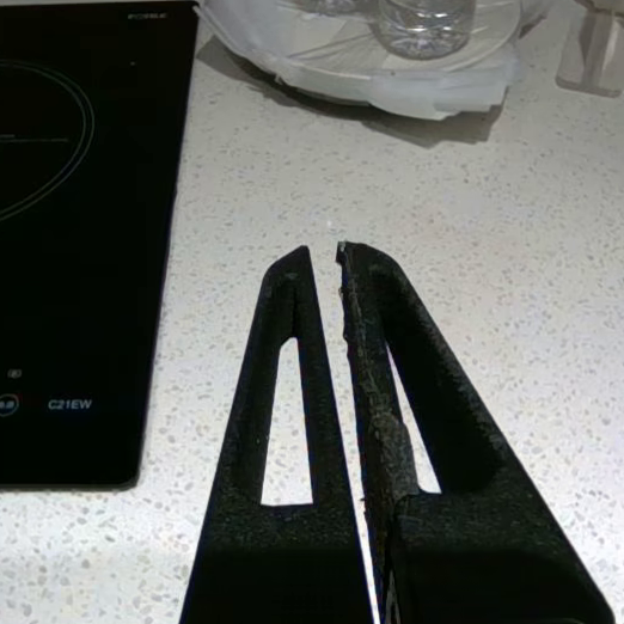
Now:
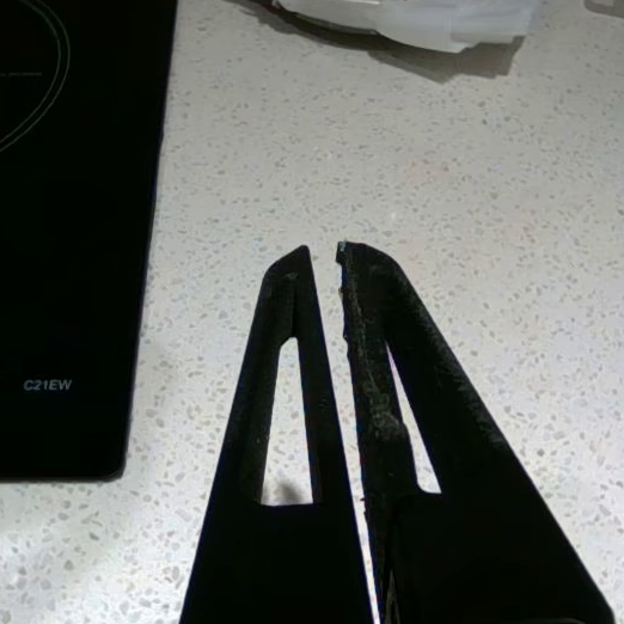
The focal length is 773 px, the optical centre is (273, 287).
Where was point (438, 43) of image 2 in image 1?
[422, 112]
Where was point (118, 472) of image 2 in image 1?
[132, 482]
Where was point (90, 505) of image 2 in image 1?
[106, 511]
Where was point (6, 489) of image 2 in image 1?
[30, 497]
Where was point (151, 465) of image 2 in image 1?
[162, 476]
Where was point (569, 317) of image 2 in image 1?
[544, 347]
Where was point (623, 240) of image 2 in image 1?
[592, 282]
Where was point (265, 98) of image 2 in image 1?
[269, 161]
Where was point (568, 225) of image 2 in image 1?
[542, 268]
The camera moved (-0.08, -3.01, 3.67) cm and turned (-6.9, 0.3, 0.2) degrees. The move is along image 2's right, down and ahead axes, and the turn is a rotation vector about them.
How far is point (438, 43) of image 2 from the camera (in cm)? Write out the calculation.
Same point in image 1: (422, 112)
Lens distortion: small
Corrected for the turn = (422, 112) rotated by (6.9, -0.3, -0.2) degrees = (422, 11)
Parallax in y = 11 - 43 = -32 px
Pixels from centre = 11 - 287 = -276 px
Depth = (focal length · move down - pixels from centre · move ahead) / parallax = (773 · (-3.01) - (-276) · 3.67) / (-32) = (-2326.73 - (-1012.92)) / (-32) = -1313.81 / (-32) = 41.1 cm
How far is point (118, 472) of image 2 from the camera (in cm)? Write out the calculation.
Same point in image 1: (132, 482)
Lens distortion: small
Corrected for the turn = (132, 482) rotated by (6.9, -0.3, -0.2) degrees = (132, 386)
Parallax in y = 386 - 472 = -86 px
Pixels from centre = 386 - 287 = 99 px
Depth = (focal length · move down - pixels from centre · move ahead) / parallax = (773 · (-3.01) - 99 · 3.67) / (-86) = (-2326.73 - 363.33) / (-86) = -2690.06 / (-86) = 31.3 cm
